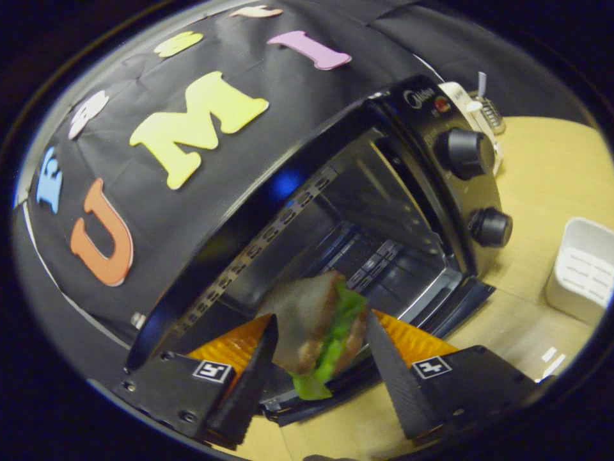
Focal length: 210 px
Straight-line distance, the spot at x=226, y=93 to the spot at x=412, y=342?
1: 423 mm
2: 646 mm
2: 646 mm
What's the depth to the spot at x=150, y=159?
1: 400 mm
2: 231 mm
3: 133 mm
1: 400 mm
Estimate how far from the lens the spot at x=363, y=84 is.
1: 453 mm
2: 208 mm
1: 453 mm
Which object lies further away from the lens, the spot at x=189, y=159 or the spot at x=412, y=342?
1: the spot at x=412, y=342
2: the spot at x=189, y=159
2: the spot at x=189, y=159
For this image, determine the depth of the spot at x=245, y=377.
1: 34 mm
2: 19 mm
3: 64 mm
3: 64 mm
